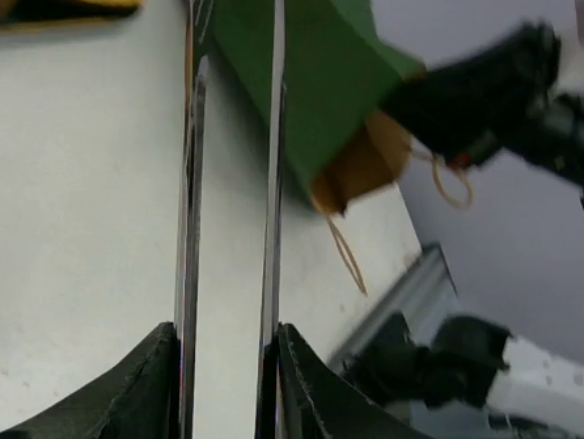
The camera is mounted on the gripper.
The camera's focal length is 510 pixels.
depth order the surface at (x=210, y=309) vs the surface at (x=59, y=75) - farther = the surface at (x=210, y=309)
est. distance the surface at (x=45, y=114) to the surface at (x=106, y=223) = 8.9 cm
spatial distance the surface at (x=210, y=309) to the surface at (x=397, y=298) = 33.8 cm
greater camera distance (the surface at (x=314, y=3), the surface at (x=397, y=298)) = the surface at (x=397, y=298)
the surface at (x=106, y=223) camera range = 37.8 cm
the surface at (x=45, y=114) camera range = 35.7 cm
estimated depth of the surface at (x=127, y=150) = 40.7 cm
